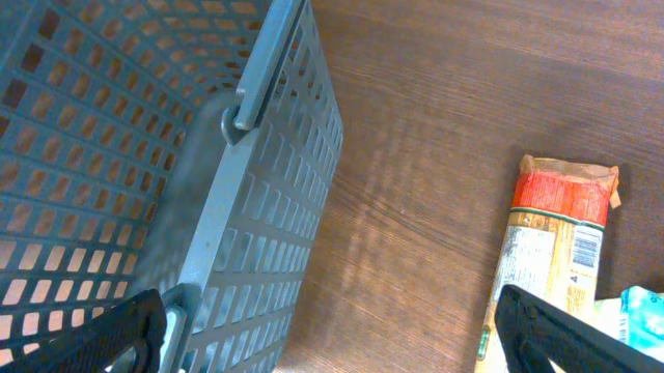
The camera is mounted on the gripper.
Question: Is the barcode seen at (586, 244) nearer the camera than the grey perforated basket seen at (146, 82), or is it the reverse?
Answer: Closer: the barcode

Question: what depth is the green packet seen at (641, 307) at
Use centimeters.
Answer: Around 31 centimeters.

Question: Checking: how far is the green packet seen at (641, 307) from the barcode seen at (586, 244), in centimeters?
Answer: The distance is about 7 centimeters.

